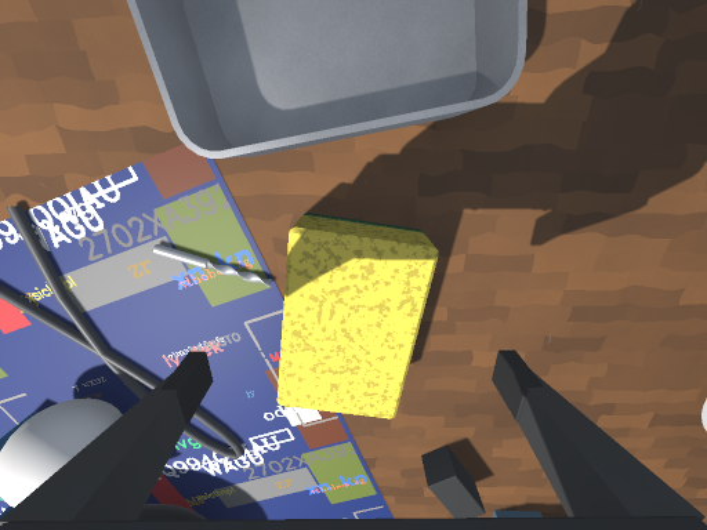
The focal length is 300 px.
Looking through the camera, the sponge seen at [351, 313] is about 0.140 meters away.
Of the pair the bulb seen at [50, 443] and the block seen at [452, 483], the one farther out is the block.
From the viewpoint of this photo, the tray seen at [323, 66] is 0.132 meters away.
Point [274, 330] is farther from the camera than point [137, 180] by 0.032 meters.
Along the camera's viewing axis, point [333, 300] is 0.138 meters out.
